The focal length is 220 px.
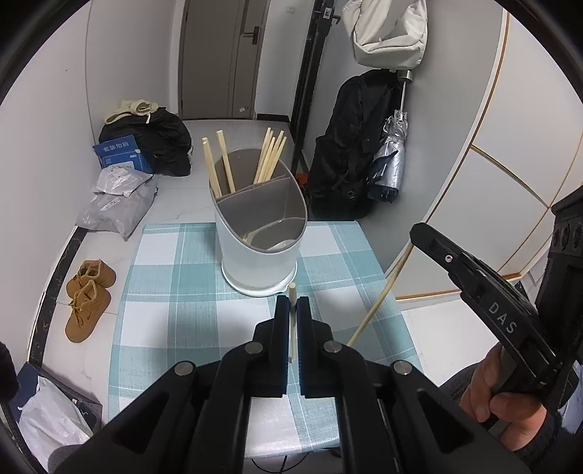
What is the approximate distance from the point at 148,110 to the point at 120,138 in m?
0.235

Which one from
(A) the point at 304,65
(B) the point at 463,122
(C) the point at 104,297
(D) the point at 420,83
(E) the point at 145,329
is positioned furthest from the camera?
(A) the point at 304,65

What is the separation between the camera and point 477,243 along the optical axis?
46.7 centimetres

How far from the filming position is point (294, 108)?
6.337 ft

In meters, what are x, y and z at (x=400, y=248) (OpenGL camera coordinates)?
(0.268, 0.002, -0.507)

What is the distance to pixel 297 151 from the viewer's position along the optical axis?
1.037 metres

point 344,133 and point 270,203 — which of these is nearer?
point 270,203

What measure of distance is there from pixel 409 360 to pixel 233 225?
31.4 centimetres

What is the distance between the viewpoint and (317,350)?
0.074 meters

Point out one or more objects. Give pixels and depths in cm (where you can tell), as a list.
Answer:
- pale tiled floor [182,197]: 111.0 cm
- folded silver umbrella [392,160]: 44.1 cm
- teal checked cloth [175,291]: 30.1 cm
- utensil holder [261,233]: 25.6 cm
- black coat [349,145]: 47.2 cm
- white padded bag [388,53]

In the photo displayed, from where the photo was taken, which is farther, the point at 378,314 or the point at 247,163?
the point at 378,314

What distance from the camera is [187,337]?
26.0cm

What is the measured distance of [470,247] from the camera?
0.475 metres

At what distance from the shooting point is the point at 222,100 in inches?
77.23

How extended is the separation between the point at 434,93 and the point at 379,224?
39.0cm

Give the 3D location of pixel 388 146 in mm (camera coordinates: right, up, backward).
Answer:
(216, 229, -431)

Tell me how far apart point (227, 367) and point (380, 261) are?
598 mm

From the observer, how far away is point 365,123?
43.4 cm
